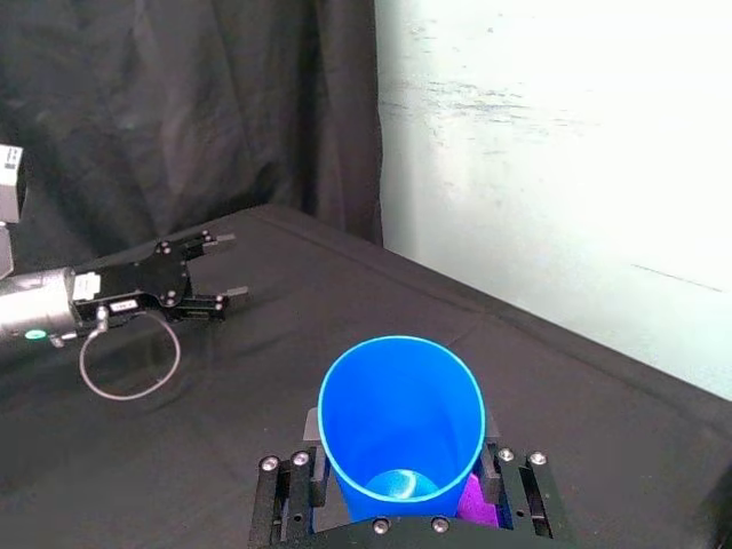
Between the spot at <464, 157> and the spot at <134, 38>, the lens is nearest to the spot at <134, 38>.
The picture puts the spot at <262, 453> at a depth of 38.3 centimeters.
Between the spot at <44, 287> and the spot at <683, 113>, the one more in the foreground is the spot at <44, 287>.
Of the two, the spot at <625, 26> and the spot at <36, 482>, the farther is the spot at <625, 26>.
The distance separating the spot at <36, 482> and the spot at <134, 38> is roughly 63.8 centimeters.
